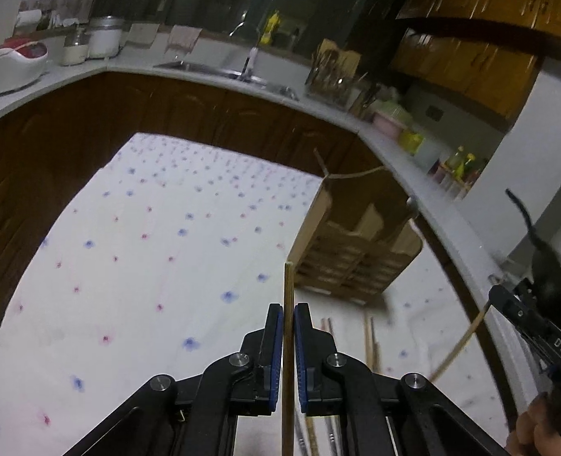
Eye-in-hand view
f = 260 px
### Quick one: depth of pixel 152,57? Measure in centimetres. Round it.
131 cm

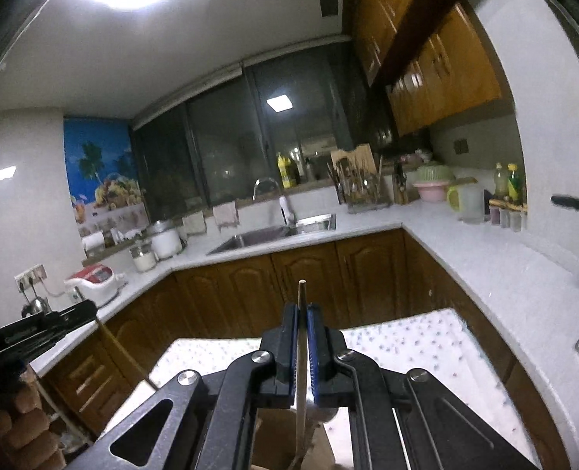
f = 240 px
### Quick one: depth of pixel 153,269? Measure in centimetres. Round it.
148 cm

